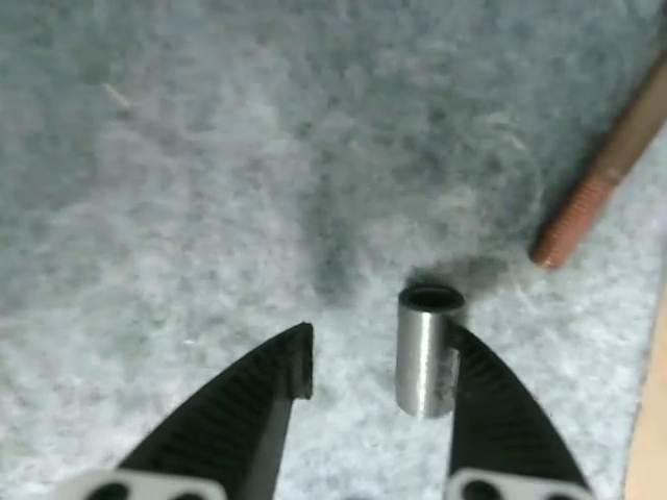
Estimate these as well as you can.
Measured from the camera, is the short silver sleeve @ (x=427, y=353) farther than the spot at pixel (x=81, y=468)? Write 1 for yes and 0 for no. 0
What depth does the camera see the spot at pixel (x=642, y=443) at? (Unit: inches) about 6 inches
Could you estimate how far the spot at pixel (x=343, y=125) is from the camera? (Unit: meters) about 0.11 meters
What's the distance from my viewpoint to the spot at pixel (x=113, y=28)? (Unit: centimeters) about 10 centimeters
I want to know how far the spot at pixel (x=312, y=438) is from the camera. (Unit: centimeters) about 15 centimeters
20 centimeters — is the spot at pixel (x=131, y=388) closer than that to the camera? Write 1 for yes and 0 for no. 1
